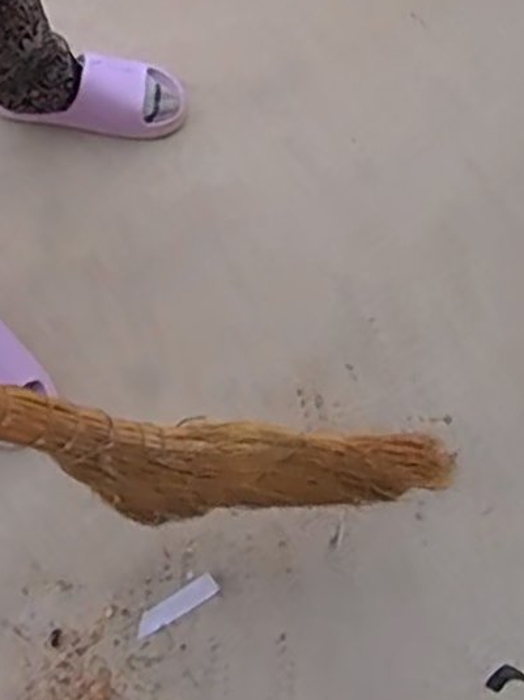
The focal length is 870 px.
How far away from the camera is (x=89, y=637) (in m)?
0.987

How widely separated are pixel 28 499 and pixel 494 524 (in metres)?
0.541

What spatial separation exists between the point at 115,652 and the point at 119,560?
0.315 ft

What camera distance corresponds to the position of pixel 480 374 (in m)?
1.063

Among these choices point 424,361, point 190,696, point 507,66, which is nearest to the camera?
point 190,696

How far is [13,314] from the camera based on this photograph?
3.529ft

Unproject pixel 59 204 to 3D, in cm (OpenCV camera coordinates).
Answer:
(-26.6, -19.1, 113.7)

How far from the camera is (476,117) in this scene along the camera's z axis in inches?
46.41

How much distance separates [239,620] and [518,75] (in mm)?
815

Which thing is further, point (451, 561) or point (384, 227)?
point (384, 227)

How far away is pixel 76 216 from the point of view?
44.56 inches

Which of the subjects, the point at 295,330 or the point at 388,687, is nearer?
the point at 388,687

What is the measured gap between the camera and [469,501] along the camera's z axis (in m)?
1.019

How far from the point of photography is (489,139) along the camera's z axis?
1.168 metres

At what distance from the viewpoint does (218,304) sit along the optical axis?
1.097 m

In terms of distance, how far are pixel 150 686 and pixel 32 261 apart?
0.525 m

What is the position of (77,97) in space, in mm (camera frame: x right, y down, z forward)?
(-241, -330, 1122)

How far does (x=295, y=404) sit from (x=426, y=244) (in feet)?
0.886

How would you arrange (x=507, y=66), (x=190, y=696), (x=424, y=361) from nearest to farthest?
(x=190, y=696) → (x=424, y=361) → (x=507, y=66)

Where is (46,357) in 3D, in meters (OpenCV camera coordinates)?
(-0.262, 0.009, 1.064)

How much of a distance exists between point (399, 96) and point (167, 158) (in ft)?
1.080

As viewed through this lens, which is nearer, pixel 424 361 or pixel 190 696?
pixel 190 696

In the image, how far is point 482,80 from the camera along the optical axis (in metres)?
1.198
